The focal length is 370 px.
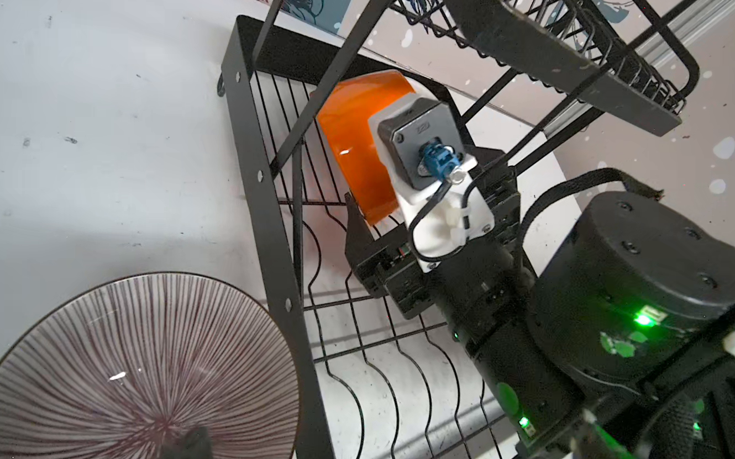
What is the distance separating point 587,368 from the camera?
0.502 ft

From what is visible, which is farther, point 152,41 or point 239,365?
point 152,41

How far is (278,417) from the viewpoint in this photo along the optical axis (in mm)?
182

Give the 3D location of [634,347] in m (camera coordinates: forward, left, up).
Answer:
(0.137, -0.103, -0.043)

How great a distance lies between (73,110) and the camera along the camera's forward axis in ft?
0.970

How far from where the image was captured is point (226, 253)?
30.4 cm

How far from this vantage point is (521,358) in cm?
18.6

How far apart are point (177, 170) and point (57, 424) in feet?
0.632

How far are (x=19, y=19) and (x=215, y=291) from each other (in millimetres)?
290

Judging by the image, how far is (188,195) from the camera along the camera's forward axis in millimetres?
310

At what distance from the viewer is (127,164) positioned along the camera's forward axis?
297mm

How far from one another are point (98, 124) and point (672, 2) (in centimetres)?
86.9

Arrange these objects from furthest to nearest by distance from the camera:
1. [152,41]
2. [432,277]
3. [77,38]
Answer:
1. [152,41]
2. [77,38]
3. [432,277]

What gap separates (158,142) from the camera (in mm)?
319

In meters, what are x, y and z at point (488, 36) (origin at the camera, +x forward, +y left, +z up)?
(0.142, -0.047, 0.070)

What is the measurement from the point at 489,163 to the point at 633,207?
0.103 meters

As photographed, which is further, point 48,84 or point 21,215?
point 48,84

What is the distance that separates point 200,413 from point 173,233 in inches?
5.44

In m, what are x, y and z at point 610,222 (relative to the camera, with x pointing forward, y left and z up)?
(0.140, -0.096, 0.002)

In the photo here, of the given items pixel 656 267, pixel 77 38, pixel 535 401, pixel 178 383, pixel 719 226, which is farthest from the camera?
pixel 719 226

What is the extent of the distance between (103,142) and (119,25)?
0.128 m

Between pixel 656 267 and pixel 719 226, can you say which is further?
pixel 719 226

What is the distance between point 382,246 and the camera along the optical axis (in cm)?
23.6
